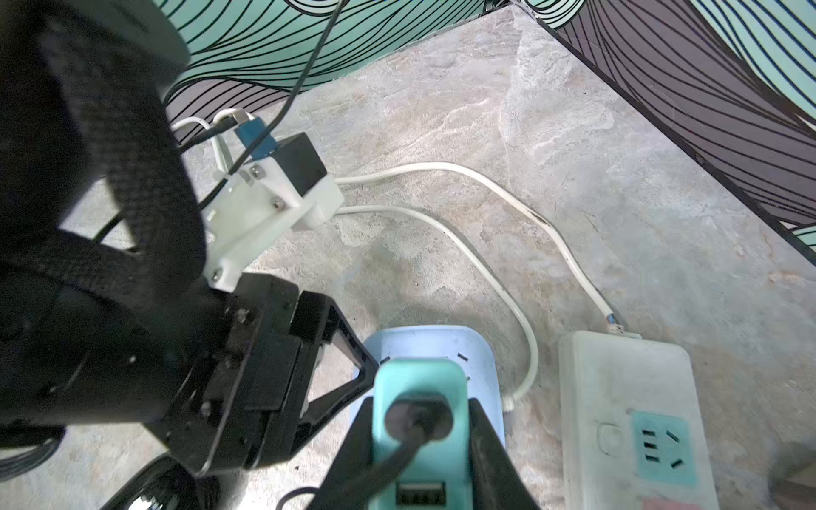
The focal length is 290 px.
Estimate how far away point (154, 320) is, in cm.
9.5
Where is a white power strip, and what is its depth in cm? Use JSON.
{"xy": [636, 450], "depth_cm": 17.3}
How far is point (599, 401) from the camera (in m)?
0.18
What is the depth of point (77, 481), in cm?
19.3
